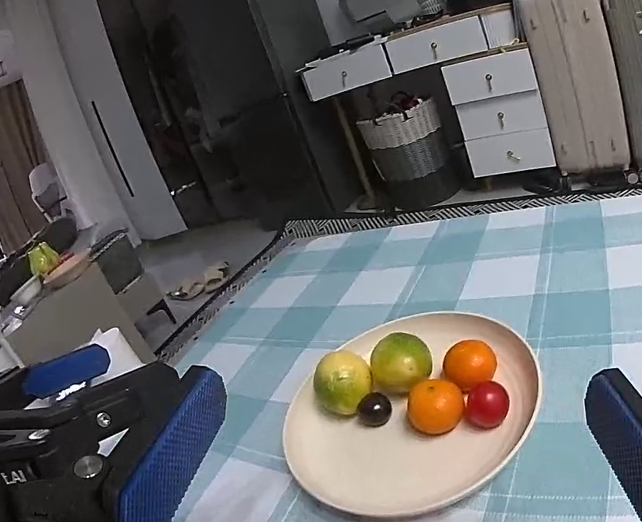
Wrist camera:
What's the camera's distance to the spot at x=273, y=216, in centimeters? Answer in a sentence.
Measured from the camera, the spot at x=273, y=216 is 233.0 cm away.
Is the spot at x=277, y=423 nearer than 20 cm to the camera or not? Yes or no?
no
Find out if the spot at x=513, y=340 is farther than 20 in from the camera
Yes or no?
no
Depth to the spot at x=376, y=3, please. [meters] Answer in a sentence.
The range from the camera to the spot at x=376, y=3 is 1.806 m.
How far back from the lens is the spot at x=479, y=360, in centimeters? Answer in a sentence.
In camera coordinates, the spot at x=479, y=360 has a depth of 29.2 cm.
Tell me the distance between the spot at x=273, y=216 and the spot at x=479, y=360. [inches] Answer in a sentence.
The direct distance between the spot at x=273, y=216 and the spot at x=479, y=360 works out to 82.4 in.
